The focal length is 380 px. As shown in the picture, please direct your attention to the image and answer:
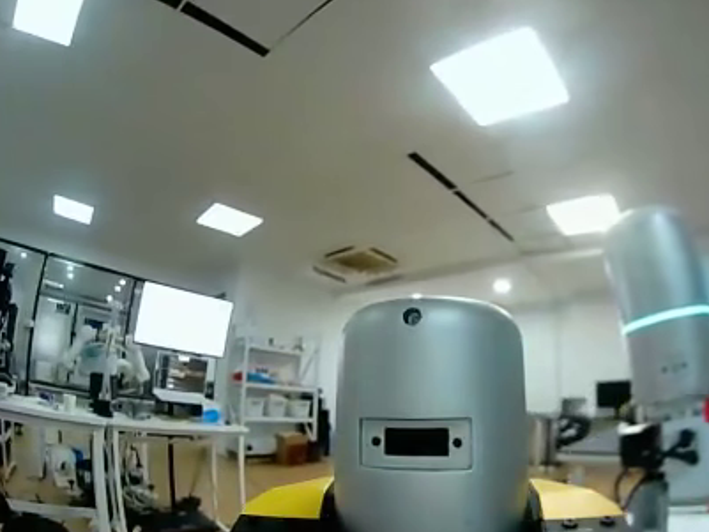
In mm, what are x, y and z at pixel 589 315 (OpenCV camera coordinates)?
(2990, 573, 4095)

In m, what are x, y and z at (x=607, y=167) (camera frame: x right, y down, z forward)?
(1.835, -0.833, 2.298)

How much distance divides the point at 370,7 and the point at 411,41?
0.304 meters

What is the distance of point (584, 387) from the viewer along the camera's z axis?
12.506 feet

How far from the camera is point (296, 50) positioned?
1841mm

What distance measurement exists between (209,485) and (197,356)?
61.02 inches

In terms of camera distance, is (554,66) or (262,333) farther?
(262,333)

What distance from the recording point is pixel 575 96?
5.887 ft

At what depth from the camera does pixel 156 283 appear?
2.021m

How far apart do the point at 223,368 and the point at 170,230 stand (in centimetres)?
189.8

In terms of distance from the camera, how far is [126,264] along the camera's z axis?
200.06 inches

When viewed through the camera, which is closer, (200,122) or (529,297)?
(200,122)

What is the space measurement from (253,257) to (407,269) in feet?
6.695

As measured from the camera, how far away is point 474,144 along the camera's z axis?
2440mm

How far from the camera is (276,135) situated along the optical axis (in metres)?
2.581

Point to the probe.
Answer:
[432,380]

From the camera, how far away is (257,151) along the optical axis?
2.758 m

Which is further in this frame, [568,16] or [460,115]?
[460,115]
